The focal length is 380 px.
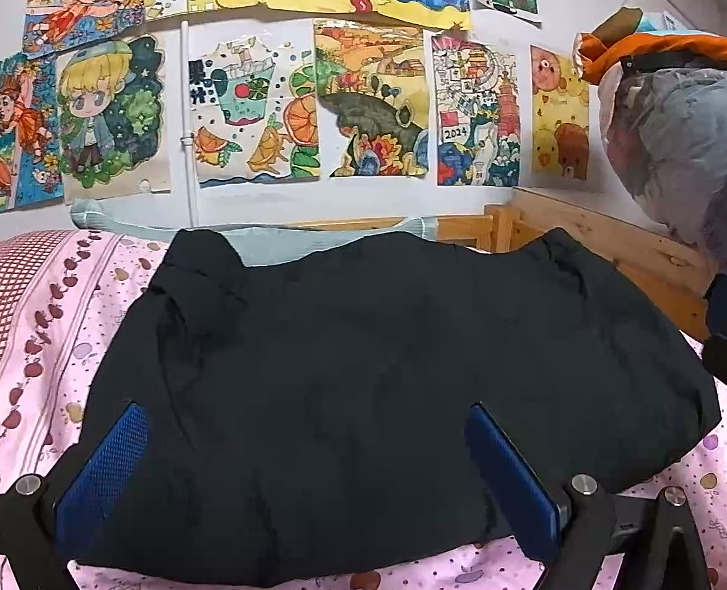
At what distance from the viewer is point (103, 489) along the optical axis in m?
0.069

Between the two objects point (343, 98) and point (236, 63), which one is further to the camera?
point (343, 98)

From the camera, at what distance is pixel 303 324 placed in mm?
254

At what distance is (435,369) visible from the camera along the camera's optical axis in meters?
0.219

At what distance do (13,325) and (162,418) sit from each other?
0.214m

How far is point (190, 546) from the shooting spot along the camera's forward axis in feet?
0.518

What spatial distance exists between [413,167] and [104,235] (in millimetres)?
666

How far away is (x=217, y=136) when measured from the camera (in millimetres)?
698

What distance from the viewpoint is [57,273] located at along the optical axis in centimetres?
32.3

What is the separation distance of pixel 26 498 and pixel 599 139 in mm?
1366

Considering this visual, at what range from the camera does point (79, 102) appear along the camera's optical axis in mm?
564

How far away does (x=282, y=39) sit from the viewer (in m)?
0.658

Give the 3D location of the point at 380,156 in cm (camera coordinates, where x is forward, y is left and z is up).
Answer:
(81.9, -4.4, 30.8)

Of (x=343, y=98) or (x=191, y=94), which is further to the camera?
(x=343, y=98)

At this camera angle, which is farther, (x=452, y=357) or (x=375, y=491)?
(x=452, y=357)

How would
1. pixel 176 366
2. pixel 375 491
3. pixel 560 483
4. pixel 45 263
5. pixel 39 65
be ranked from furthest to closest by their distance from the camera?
1. pixel 39 65
2. pixel 45 263
3. pixel 176 366
4. pixel 375 491
5. pixel 560 483

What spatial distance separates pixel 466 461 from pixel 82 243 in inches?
18.71

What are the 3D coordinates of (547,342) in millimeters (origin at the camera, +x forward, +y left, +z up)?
(257, -136, -34)

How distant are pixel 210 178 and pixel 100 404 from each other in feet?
2.113

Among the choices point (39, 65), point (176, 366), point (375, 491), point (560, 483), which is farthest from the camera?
point (39, 65)

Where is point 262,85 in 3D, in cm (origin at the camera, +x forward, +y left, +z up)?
(68.6, 19.4, 43.7)

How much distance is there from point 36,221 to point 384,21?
0.918 meters

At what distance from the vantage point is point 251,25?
62.5cm
